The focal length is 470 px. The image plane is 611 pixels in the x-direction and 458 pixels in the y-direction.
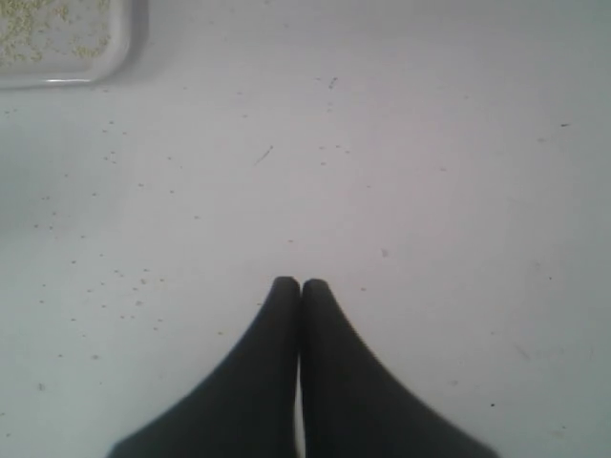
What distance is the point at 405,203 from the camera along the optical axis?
31.1 centimetres

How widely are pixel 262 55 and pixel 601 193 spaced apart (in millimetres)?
241

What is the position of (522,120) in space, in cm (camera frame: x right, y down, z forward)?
(14.3, -6.0, 31.0)

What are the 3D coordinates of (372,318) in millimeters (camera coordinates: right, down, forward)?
(44, 69, 305)

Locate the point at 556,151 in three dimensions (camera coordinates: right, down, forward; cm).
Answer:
(16.2, -3.9, 30.7)

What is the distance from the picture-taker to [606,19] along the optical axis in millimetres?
312

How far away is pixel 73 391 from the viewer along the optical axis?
316 mm

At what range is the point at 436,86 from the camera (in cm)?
31.8

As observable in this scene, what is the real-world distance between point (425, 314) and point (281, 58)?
19.8 centimetres

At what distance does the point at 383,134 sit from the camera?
1.041 feet

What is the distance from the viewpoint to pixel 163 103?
333mm

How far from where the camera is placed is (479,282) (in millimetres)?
301

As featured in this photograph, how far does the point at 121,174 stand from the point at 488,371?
27.5 cm

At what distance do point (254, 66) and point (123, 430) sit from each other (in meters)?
0.26

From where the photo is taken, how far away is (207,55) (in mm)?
333

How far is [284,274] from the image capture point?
12.33 inches

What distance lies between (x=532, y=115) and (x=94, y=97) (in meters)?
0.30

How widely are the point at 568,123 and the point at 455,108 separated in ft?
0.23
